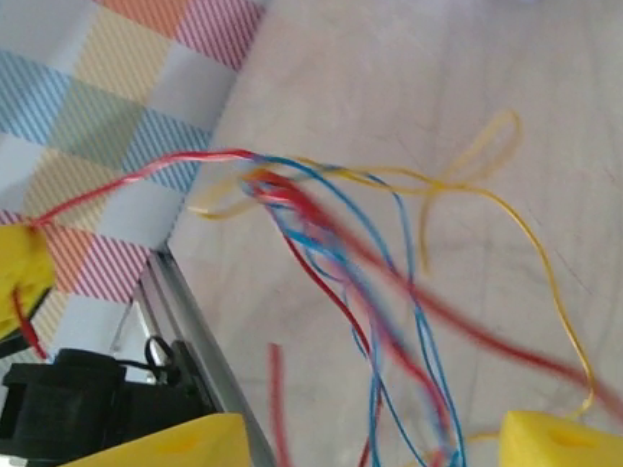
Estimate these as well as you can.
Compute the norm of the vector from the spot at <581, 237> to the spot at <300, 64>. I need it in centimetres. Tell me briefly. The spot at <300, 64> lies at a distance from the spot at <581, 237> of about 37.2 cm.
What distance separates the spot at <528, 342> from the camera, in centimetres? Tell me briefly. The spot at <528, 342> has a depth from the camera of 25.2 cm.
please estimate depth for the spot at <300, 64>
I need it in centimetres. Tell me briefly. The spot at <300, 64> appears at a camera distance of 55.0 cm.
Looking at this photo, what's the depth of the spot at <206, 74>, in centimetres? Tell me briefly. Measured from the camera, the spot at <206, 74> is 73.1 cm away.
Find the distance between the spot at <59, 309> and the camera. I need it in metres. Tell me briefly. In this image, the depth of the spot at <59, 309> is roughly 0.761 m.
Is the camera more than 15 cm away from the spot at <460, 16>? yes
